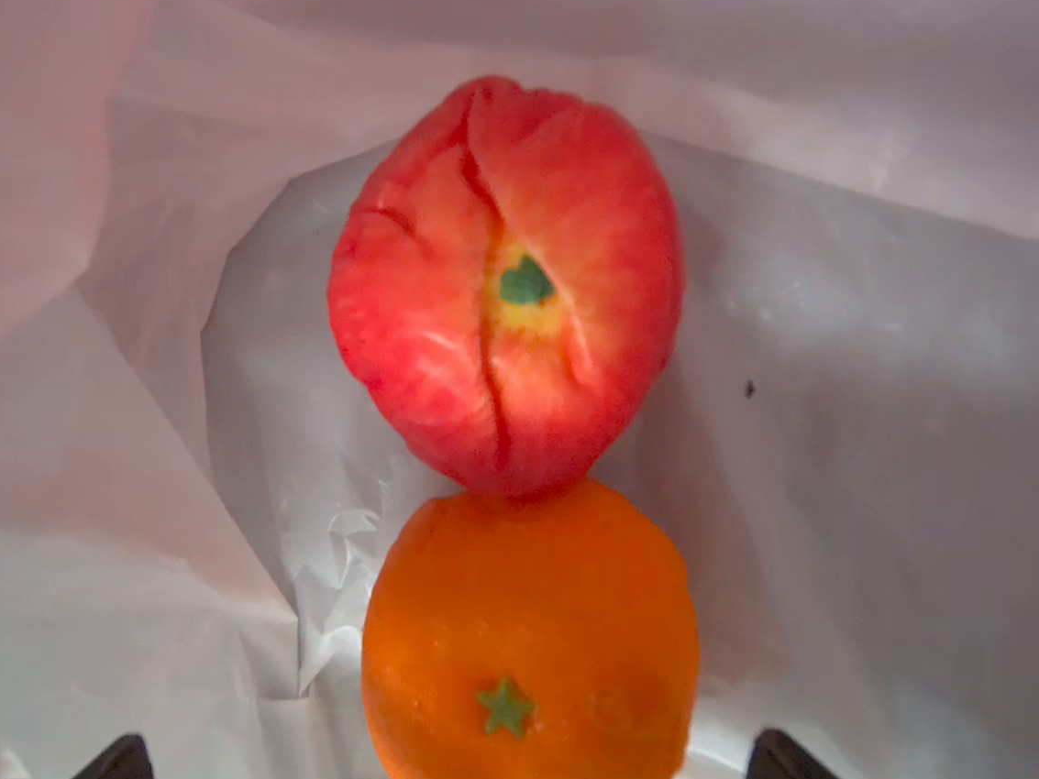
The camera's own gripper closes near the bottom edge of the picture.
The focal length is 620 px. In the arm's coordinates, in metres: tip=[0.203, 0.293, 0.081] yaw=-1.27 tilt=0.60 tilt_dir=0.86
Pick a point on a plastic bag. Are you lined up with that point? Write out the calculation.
Plastic bag: pixel (980, 275)
Going straight down, the gripper lands at: (476, 732)
Error right in the image ≈ 0.096 m
Error up in the image ≈ 0.083 m
Image right, in the arm's axes = (cos(yaw), sin(yaw)) = (cos(-1.27), sin(-1.27)) = (0.296, -0.955)
Image up, in the arm's axes = (-sin(yaw), cos(yaw)) = (0.955, 0.296)
Move = error right × image right + error up × image up = 0.096 × (0.296, -0.955) + 0.083 × (0.955, 0.296) = (0.108, -0.067) m
New position = tip + move = (0.203, 0.293) + (0.108, -0.067) = (0.311, 0.226) m
Length of the move = √(0.108² + (-0.067)²) = 0.127 m
Lined up (within 0.02 m)? 0.127 ≥ 0.02, so no
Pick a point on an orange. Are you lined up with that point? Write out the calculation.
Orange: pixel (528, 645)
Going straight down, the gripper lands at: (476, 732)
Error right in the image ≈ 0.009 m
Error up in the image ≈ 0.015 m
Image right, in the arm's axes = (cos(yaw), sin(yaw)) = (cos(-1.27), sin(-1.27)) = (0.296, -0.955)
Image up, in the arm's axes = (-sin(yaw), cos(yaw)) = (0.955, 0.296)
Move = error right × image right + error up × image up = 0.009 × (0.296, -0.955) + 0.015 × (0.955, 0.296) = (0.017, -0.004) m
New position = tip + move = (0.203, 0.293) + (0.017, -0.004) = (0.220, 0.289) m
Length of the move = √(0.017² + (-0.004)²) = 0.017 m
Lined up (within 0.02 m)? 0.017 < 0.02, so yes
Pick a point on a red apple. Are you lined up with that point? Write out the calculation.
Red apple: pixel (510, 259)
Going straight down, the gripper lands at: (476, 732)
Error right in the image ≈ 0.006 m
Error up in the image ≈ 0.078 m
Image right, in the arm's axes = (cos(yaw), sin(yaw)) = (cos(-1.27), sin(-1.27)) = (0.296, -0.955)
Image up, in the arm's axes = (-sin(yaw), cos(yaw)) = (0.955, 0.296)
Move = error right × image right + error up × image up = 0.006 × (0.296, -0.955) + 0.078 × (0.955, 0.296) = (0.076, 0.017) m
New position = tip + move = (0.203, 0.293) + (0.076, 0.017) = (0.279, 0.310) m
Length of the move = √(0.076² + 0.017²) = 0.078 m
Lined up (within 0.02 m)? 0.078 ≥ 0.02, so no
